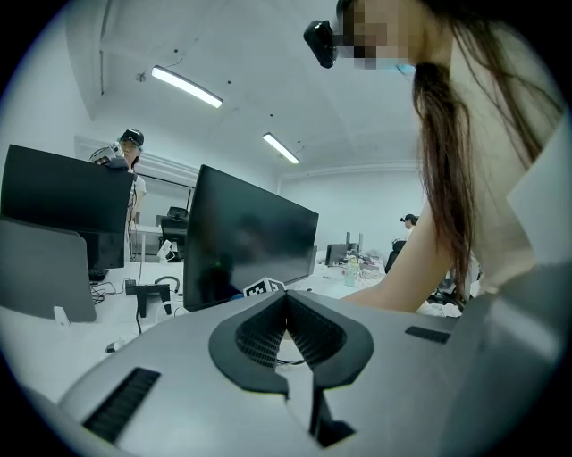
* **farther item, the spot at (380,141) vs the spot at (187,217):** spot at (380,141)
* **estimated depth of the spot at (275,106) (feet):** 6.9
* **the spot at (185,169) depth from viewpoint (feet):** 7.4
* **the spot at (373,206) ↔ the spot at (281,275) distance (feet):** 10.7
